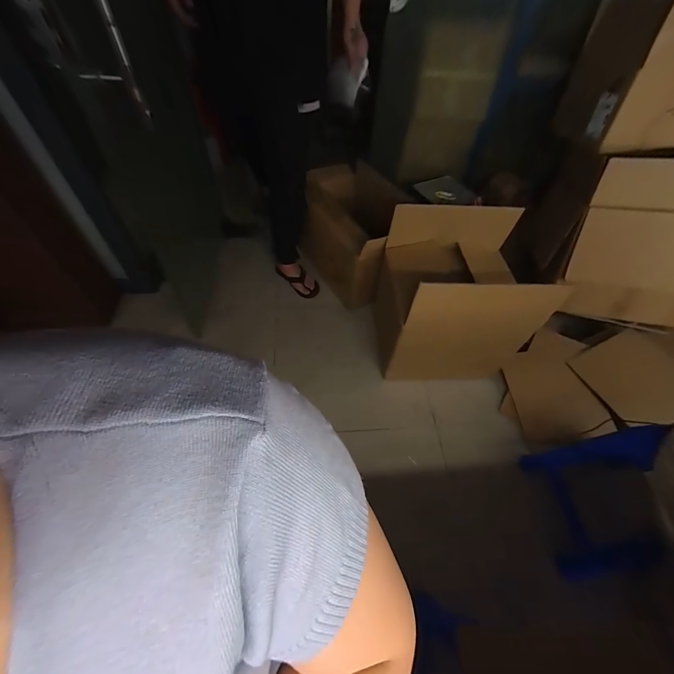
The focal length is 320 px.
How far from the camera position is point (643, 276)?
1122 mm

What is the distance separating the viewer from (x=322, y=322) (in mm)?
1443

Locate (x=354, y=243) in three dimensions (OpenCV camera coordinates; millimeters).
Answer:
(71, -370, 1255)

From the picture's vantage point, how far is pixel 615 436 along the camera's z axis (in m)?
0.795

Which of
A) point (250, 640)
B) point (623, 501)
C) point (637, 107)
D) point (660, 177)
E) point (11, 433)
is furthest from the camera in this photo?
point (637, 107)

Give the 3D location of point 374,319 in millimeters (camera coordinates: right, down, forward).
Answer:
(159, -73, 1345)

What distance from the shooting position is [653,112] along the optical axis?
112.5cm

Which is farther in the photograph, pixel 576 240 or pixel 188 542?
pixel 576 240

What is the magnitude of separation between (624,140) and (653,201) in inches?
13.08

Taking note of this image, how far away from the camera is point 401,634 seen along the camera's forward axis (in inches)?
9.02

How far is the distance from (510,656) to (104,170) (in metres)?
1.519

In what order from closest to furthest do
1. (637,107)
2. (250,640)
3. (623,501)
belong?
(250,640)
(623,501)
(637,107)

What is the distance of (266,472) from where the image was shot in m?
0.139

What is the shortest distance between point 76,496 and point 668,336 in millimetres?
1757

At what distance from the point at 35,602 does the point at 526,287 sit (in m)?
1.011

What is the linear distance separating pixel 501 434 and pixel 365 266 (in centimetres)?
80.5

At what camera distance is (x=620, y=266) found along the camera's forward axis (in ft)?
3.736

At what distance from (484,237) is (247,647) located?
1.272 metres

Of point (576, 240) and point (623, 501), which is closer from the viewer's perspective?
point (623, 501)

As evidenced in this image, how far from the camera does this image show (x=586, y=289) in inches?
48.00

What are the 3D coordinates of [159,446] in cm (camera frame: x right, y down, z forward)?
(-7.1, 4.4, 12.8)

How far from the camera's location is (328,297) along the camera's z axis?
1430 mm
